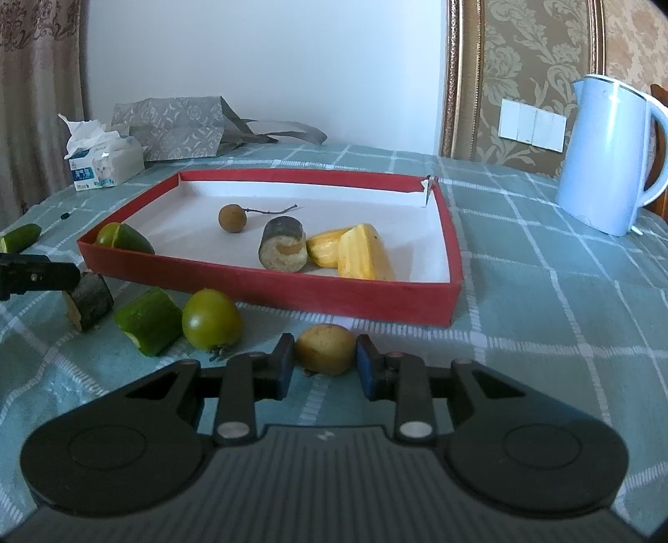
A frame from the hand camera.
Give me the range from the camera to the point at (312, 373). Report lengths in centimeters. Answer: 15.2cm
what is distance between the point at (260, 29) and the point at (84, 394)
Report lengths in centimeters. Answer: 85.7cm
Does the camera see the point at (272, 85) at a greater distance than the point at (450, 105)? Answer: Yes
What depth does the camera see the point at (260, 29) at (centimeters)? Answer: 63.4cm
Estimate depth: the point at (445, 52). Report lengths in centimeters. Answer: 51.0cm
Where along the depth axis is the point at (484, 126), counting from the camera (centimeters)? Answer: 57.0cm
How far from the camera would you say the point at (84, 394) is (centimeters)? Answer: 13.1cm
